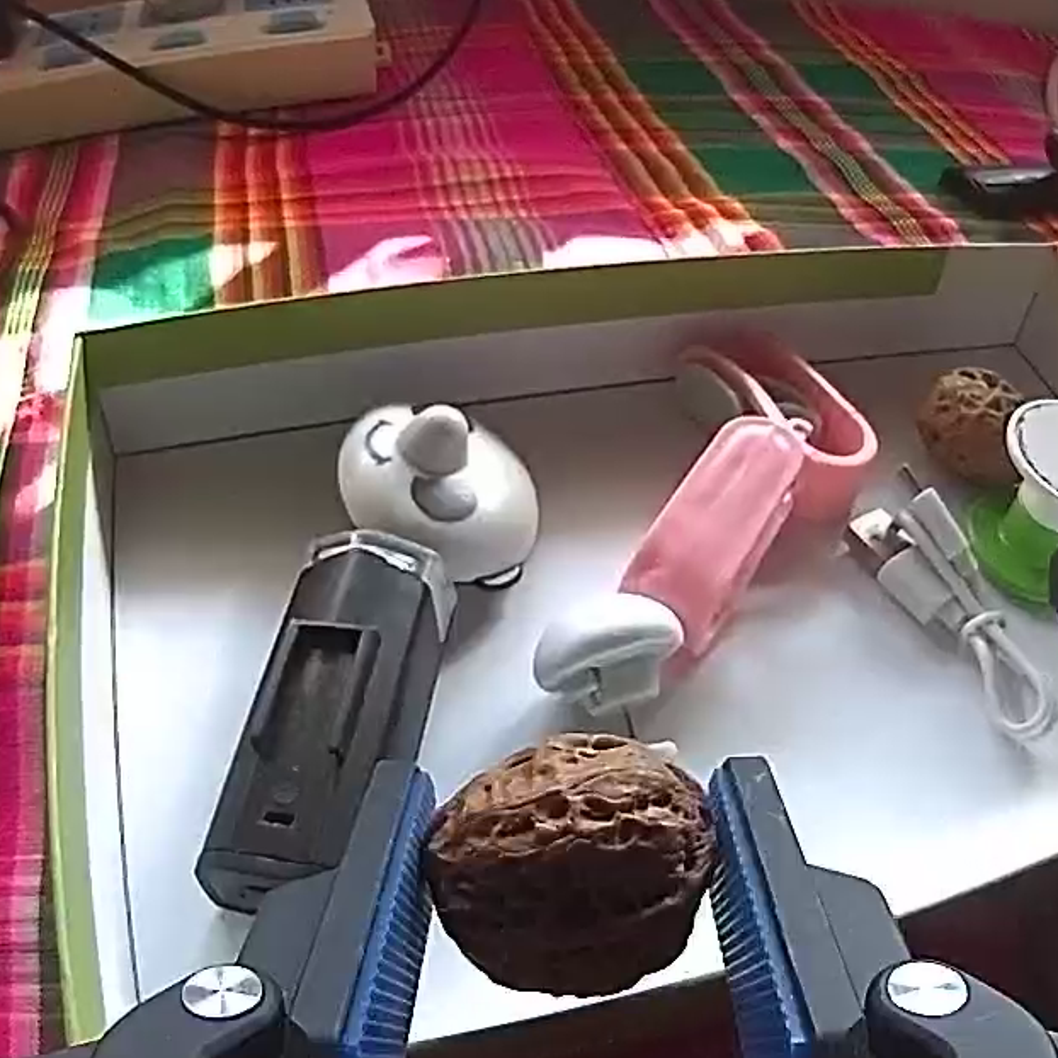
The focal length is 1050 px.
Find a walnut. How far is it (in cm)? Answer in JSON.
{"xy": [570, 859], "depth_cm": 10.2}
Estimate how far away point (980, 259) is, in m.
0.25
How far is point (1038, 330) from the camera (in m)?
0.26
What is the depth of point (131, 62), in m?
0.32
